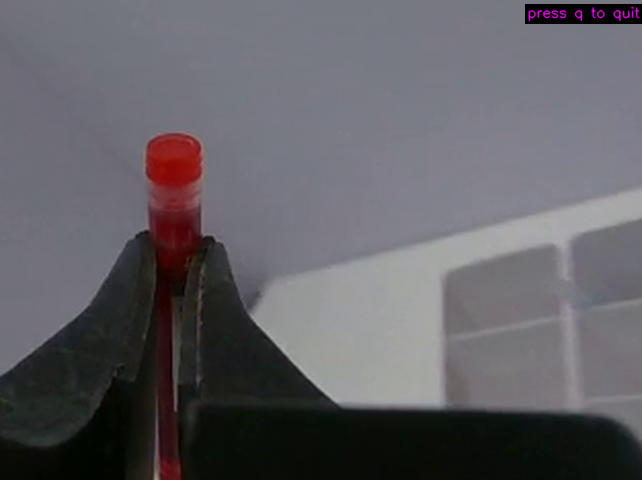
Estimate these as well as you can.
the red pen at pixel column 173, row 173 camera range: 13.2 cm
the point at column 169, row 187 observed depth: 13.3 cm
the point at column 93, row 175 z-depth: 100.5 cm
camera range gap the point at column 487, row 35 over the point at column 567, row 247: 14.3 cm
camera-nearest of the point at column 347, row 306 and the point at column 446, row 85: the point at column 446, row 85
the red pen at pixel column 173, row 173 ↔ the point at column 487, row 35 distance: 59.8 cm
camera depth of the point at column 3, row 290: 88.5 cm
